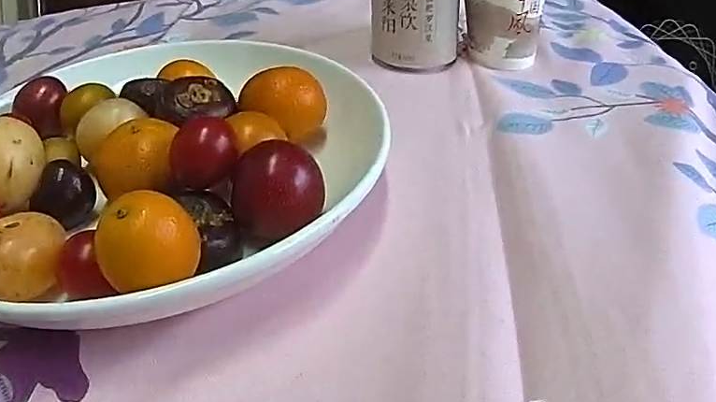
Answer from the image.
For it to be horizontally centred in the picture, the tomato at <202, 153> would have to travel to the right.
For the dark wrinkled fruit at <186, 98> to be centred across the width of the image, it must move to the right.
